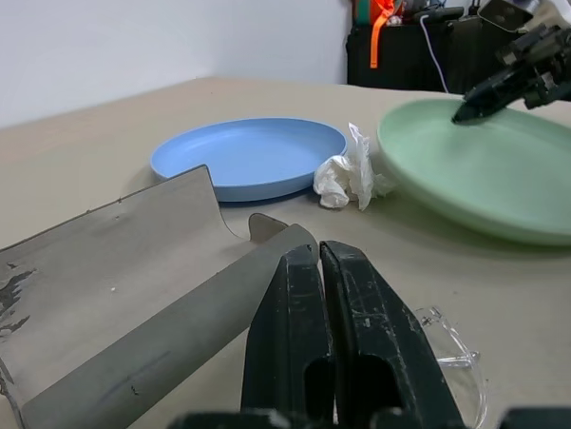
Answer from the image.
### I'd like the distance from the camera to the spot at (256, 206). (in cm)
It's about 30.6 cm away.

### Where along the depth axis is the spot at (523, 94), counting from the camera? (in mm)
The camera is 321 mm from the spot at (523, 94).

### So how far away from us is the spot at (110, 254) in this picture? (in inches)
It's about 9.0 in away.

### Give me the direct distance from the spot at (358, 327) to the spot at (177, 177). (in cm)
I'd say 21.0 cm.

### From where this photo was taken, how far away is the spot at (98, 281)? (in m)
Its depth is about 0.216 m.

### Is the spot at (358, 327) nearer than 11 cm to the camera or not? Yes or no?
Yes.

